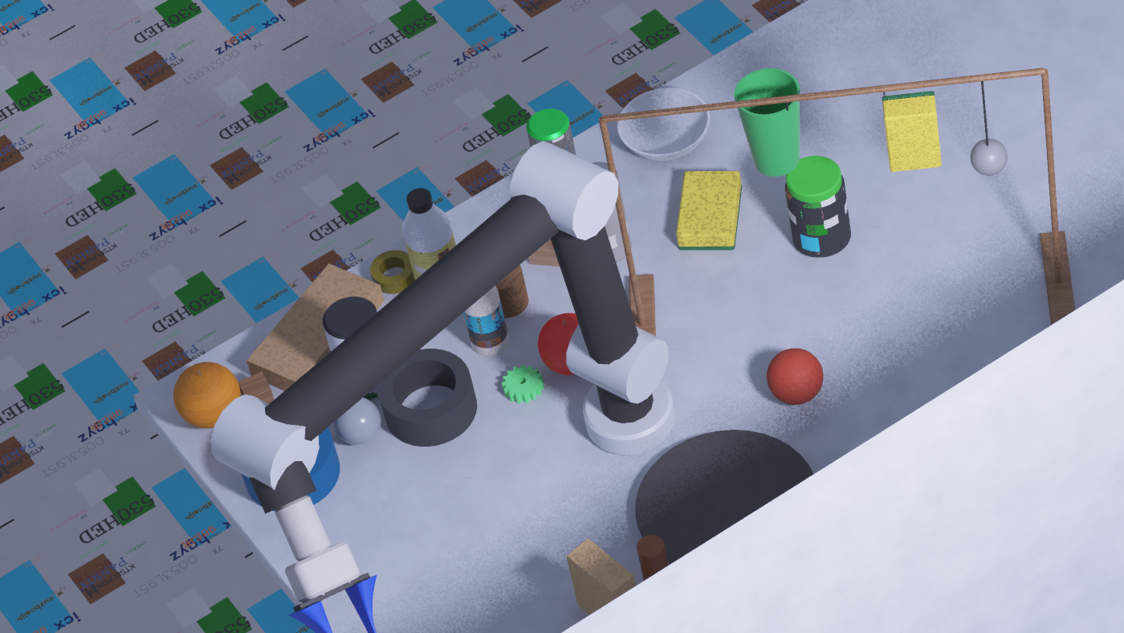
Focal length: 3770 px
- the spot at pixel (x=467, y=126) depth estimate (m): 6.02
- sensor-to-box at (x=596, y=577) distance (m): 4.19
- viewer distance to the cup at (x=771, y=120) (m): 4.26
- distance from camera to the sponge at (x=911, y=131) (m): 4.23
